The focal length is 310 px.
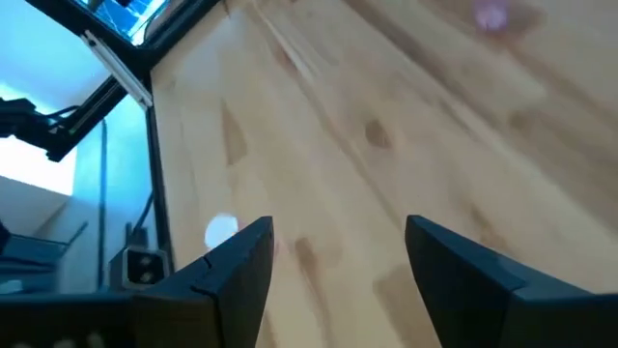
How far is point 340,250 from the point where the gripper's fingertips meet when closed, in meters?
0.141

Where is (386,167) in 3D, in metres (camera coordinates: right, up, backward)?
(0.057, 0.005, -0.251)

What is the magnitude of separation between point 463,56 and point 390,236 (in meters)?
0.159

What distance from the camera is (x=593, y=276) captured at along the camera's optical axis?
16.5 cm

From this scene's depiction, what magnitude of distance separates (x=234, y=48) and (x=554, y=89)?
15.31 inches

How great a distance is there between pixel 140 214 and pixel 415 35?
0.384 m

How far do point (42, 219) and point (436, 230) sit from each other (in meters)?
3.358

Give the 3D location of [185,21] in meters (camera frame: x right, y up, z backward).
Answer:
(-0.230, 0.271, -0.551)

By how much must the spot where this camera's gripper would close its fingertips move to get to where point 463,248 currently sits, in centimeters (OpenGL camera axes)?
(2.6, 0.0, 3.1)

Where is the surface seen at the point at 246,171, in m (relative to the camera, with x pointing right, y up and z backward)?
(-0.073, 0.003, -0.333)

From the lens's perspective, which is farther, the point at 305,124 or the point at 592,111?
the point at 305,124

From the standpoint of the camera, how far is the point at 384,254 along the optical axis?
0.225 metres

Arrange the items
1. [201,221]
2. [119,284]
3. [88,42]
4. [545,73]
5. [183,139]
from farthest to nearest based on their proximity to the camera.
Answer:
[88,42], [183,139], [201,221], [119,284], [545,73]

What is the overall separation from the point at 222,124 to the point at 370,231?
0.245 meters

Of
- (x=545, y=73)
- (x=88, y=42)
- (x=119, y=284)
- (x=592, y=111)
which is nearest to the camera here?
(x=592, y=111)

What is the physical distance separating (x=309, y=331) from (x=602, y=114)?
241 millimetres

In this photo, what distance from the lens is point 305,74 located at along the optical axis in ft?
1.137

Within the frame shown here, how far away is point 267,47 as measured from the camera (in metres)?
0.407

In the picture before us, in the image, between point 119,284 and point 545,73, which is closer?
point 545,73

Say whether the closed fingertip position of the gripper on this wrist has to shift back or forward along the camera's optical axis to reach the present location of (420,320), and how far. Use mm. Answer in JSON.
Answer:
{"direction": "forward", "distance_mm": 88}

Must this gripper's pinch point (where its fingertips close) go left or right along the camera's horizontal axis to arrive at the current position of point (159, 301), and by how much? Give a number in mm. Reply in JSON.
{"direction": "left", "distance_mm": 31}

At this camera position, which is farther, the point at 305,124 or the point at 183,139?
the point at 183,139

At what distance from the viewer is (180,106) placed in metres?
0.465

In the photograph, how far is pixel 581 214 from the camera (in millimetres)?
178

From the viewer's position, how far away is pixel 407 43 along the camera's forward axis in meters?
0.290

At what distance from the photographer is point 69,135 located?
618 millimetres

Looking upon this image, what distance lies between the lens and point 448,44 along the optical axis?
267 millimetres
